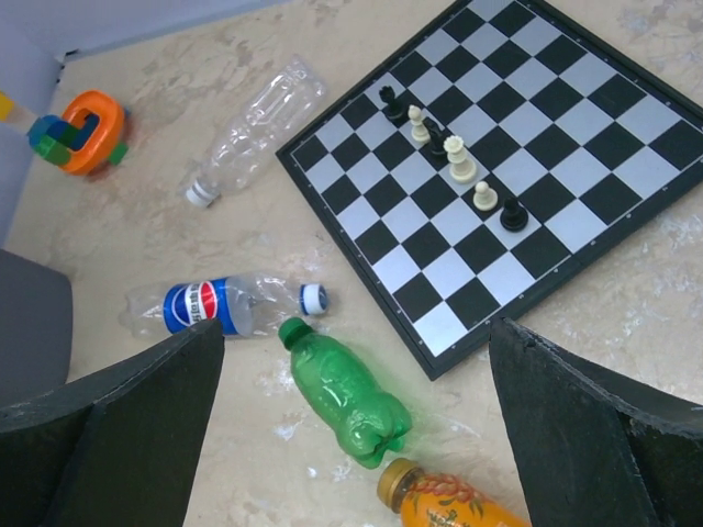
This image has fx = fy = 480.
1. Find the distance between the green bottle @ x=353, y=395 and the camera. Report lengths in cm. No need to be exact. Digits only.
39
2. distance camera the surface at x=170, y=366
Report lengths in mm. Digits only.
109
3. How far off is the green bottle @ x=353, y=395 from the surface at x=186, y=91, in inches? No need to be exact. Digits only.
20
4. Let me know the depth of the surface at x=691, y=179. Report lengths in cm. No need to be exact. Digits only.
37
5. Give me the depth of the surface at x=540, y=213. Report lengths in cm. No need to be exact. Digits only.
41
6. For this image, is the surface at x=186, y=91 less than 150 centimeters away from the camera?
Yes.
